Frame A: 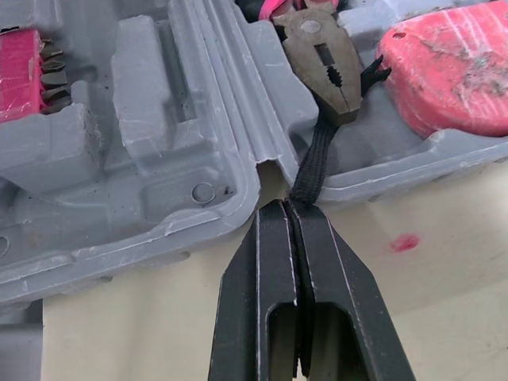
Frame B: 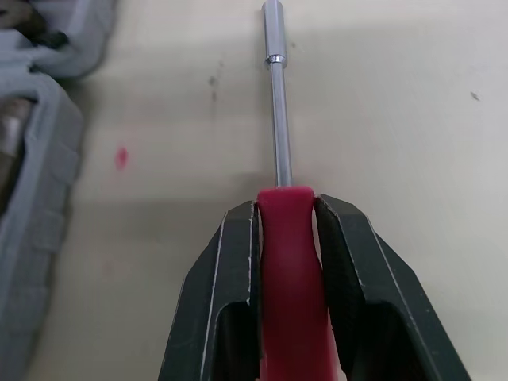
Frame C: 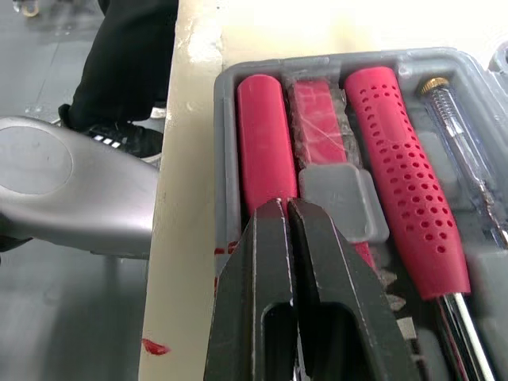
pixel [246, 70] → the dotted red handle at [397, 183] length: 3.1 in
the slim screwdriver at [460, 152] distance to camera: 4.5 in
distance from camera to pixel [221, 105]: 5.0 in
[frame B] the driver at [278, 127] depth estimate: 4.5 in
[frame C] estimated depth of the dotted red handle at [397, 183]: 4.2 in
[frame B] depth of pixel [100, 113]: 5.2 in
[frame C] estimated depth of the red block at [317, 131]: 4.6 in
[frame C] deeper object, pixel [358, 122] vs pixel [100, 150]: Pixel [100, 150]
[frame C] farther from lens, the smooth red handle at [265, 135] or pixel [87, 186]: Pixel [87, 186]
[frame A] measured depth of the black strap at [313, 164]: 3.7 in
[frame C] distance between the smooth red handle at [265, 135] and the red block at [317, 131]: 0.8 in
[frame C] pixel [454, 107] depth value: 4.8 in
